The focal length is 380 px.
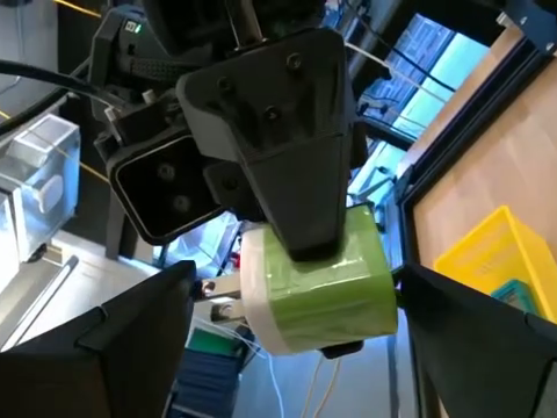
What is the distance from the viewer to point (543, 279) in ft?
1.076

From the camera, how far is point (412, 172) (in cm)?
70.7

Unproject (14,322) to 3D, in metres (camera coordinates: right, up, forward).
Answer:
(-2.554, -1.094, 3.475)

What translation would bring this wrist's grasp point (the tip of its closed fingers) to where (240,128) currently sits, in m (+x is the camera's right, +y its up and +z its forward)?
(-0.017, 0.046, 0.010)

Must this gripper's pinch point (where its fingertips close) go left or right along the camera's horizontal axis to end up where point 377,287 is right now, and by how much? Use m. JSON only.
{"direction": "right", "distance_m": 0.017}

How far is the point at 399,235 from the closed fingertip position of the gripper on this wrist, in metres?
0.586

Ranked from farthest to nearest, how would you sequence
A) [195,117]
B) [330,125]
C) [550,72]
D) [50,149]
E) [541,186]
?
[50,149], [550,72], [541,186], [195,117], [330,125]

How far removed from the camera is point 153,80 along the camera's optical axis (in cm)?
20.9

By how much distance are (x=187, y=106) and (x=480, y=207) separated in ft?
1.617

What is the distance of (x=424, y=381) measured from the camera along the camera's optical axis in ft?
1.506

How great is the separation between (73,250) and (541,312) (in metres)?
4.544

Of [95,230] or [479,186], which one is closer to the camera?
[479,186]

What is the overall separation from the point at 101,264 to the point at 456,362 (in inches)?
181.83

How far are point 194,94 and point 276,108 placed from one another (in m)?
0.029

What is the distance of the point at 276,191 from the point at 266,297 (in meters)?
0.029

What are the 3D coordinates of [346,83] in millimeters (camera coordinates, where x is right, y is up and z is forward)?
(22, 42, 125)

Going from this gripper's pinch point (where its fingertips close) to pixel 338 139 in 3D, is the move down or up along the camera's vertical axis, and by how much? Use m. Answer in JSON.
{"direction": "up", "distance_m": 0.040}

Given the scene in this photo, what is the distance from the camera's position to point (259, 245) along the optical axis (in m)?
0.097

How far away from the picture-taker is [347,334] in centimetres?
9.4

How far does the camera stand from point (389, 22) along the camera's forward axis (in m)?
0.887

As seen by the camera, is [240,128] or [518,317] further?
[240,128]

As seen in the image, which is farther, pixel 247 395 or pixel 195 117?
pixel 247 395

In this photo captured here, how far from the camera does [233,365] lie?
4757 millimetres

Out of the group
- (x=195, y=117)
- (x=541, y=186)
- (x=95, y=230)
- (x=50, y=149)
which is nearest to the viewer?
(x=195, y=117)

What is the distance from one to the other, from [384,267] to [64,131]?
3.679 meters

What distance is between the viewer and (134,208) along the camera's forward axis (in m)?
0.175

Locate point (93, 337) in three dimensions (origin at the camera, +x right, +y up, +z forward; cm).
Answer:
(-3.1, -2.1, 6.1)
